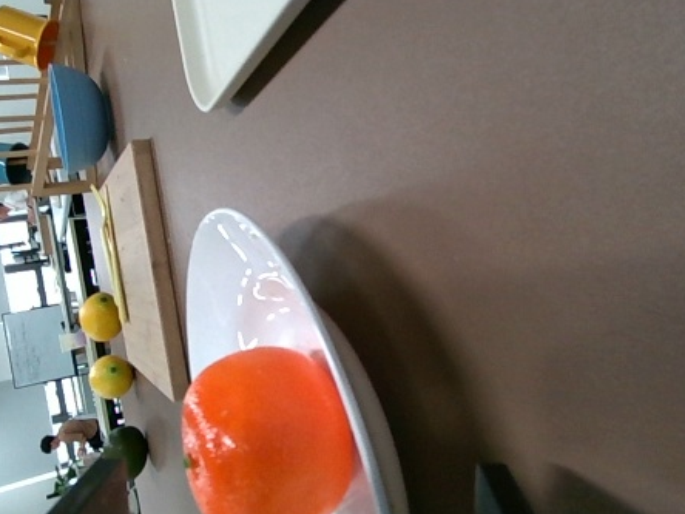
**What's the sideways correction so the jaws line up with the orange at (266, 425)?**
Left 16 mm

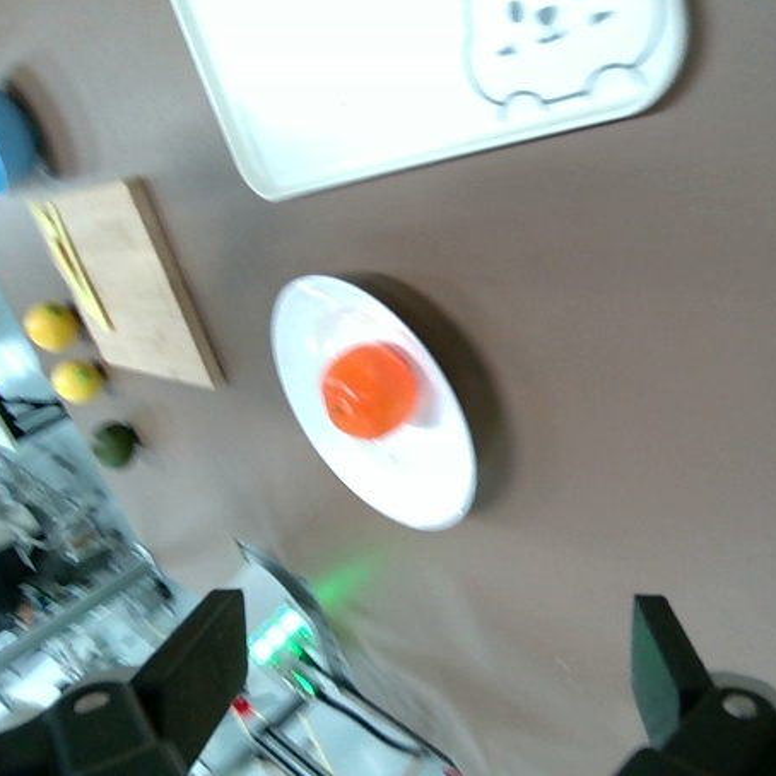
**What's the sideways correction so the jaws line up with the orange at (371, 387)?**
Left 68 mm

